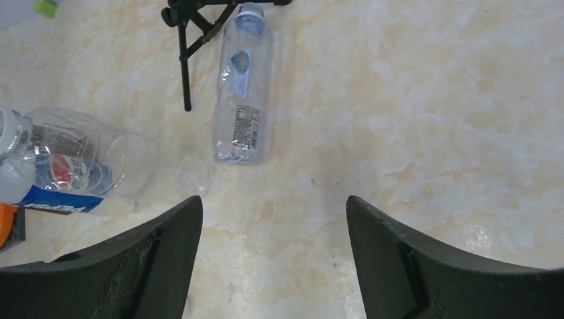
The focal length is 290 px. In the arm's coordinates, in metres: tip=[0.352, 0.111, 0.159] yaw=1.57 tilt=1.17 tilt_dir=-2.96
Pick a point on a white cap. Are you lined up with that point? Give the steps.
White cap: pixel (10, 121)
Where the gripper would land if lowered straight down: (335, 218)
Error right in the image: about -0.149 m
Error up in the image: about 0.048 m
Image right, in the arm's axes = (cos(yaw), sin(yaw)) = (cos(1.57), sin(1.57)) = (0.001, 1.000)
Image up, in the arm's axes = (-sin(yaw), cos(yaw)) = (-1.000, 0.001)
Move = error right * image right + error up * image up = -0.149 * (0.001, 1.000) + 0.048 * (-1.000, 0.001) = (-0.048, -0.149) m
Target = tip + move = (0.352, 0.111) + (-0.048, -0.149) = (0.304, -0.038) m
Length of the move = sqrt((-0.048)^2 + (-0.149)^2) = 0.157 m
Lined up (within 0.02 m)? 0.157 >= 0.02, so no
